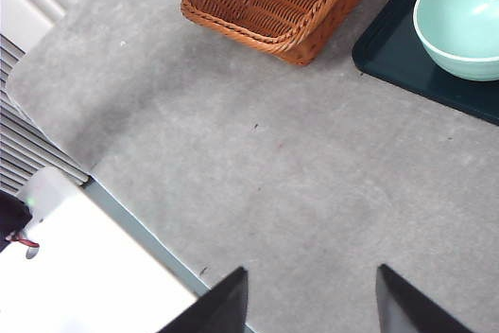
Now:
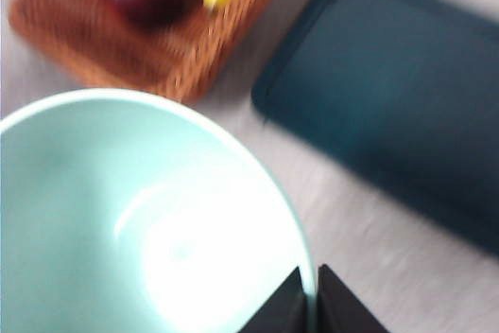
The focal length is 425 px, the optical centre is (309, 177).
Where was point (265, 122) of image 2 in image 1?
[363, 71]
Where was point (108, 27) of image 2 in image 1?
[245, 23]
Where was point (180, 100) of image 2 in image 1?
[301, 42]
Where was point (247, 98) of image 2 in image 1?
[348, 57]
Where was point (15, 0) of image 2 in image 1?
out of view
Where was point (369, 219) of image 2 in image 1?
[451, 130]
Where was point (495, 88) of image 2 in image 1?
out of view
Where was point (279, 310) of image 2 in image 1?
on the gripper
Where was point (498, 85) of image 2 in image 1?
out of view
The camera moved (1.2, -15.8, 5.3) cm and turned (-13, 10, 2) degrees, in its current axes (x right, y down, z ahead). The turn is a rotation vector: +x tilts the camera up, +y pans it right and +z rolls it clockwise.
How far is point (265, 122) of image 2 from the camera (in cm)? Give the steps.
Match in image 1: (363, 71)
Lens distortion: small
With the camera's turn undone = (363, 71) rotated by (13, -10, -2) degrees = (284, -39)
Parallax in y = -39 − 122 = -161 px
Pixels from centre = -39 − 177 = -216 px
Depth = (focal length × move down − pixels from centre × move ahead) / parallax = (425 × (-15.8) − (-216) × 5.3) / (-161) = (-6715 − (-1144.8)) / (-161) = -5570.2 / (-161) = 34.6 cm
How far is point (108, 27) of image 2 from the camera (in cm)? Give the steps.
Match in image 1: (245, 23)
Lens distortion: small
With the camera's turn undone = (245, 23) rotated by (13, -10, -2) degrees = (145, -105)
Parallax in y = -105 − 27 = -132 px
Pixels from centre = -105 − 177 = -282 px
Depth = (focal length × move down − pixels from centre × move ahead) / parallax = (425 × (-15.8) − (-282) × 5.3) / (-132) = (-6715 − (-1494.6)) / (-132) = -5220.4 / (-132) = 39.5 cm
